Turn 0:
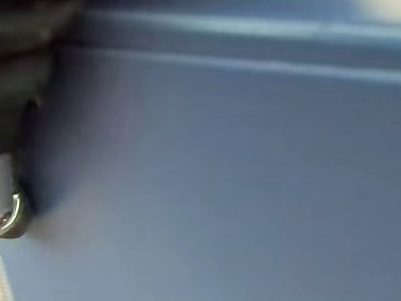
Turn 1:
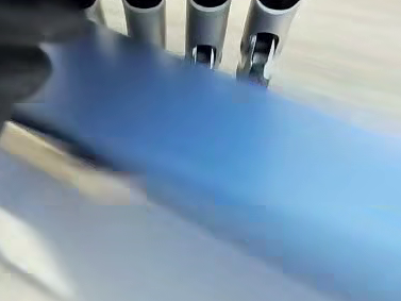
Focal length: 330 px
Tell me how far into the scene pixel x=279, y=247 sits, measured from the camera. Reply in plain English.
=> In this image, the depth of pixel x=279, y=247 is roughly 99 millimeters.
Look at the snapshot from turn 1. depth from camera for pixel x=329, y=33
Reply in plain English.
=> From where the picture was taken, pixel x=329, y=33 is about 198 millimeters away.
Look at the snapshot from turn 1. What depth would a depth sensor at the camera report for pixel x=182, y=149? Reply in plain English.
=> The z-distance from the camera to pixel x=182, y=149 is 98 millimeters.
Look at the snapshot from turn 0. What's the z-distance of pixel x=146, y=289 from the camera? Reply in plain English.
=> The camera's distance to pixel x=146, y=289 comes out to 102 millimeters.
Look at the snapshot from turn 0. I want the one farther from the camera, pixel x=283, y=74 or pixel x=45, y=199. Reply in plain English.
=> When pixel x=283, y=74 and pixel x=45, y=199 are compared by camera distance, the farther is pixel x=45, y=199.
